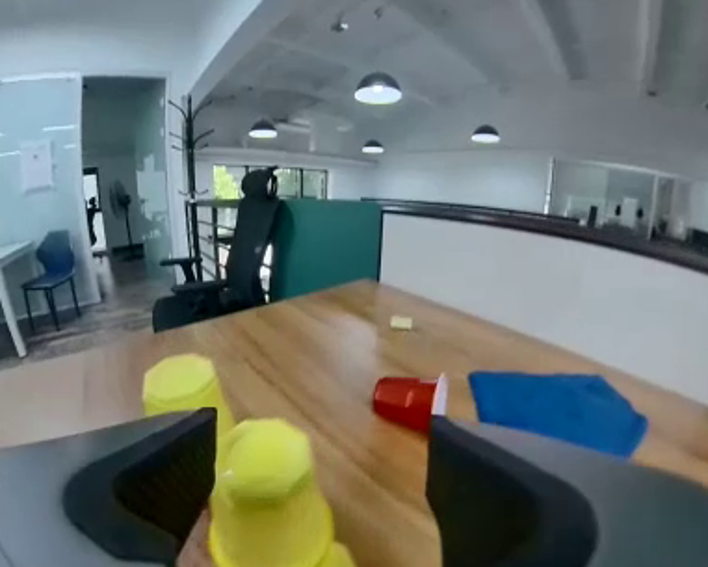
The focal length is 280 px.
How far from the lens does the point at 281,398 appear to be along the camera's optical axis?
0.351 m

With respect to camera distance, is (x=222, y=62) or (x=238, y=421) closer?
(x=238, y=421)

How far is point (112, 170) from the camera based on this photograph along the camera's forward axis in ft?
11.685

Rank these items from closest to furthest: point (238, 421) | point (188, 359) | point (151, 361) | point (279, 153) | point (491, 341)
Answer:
point (188, 359) → point (238, 421) → point (151, 361) → point (491, 341) → point (279, 153)

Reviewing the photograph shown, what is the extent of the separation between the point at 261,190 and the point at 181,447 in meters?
1.367

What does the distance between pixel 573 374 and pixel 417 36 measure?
14.446 feet

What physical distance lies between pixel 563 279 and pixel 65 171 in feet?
11.320

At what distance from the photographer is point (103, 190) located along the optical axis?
3555 mm

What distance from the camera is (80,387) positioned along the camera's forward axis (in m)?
0.289

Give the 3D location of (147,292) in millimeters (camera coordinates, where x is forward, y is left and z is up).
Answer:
(2632, 2278, -104)

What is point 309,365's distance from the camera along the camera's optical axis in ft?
1.406

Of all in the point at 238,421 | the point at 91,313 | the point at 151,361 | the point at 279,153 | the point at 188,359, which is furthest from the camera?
the point at 279,153

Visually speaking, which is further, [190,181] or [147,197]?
[147,197]

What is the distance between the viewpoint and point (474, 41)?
309.6cm

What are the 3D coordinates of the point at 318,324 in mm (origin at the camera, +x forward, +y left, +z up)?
(565, 71, -84)

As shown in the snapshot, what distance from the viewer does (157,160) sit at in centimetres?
258.0

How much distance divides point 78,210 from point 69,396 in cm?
288.7

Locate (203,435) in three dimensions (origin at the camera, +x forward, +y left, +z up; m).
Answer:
(0.071, 0.044, -0.046)

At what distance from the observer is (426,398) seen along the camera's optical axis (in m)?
0.289

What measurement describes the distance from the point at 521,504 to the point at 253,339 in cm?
49.9

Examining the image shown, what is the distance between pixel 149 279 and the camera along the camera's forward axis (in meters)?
3.039

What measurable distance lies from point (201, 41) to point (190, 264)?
7.284 ft

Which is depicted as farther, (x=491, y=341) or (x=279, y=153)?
(x=279, y=153)
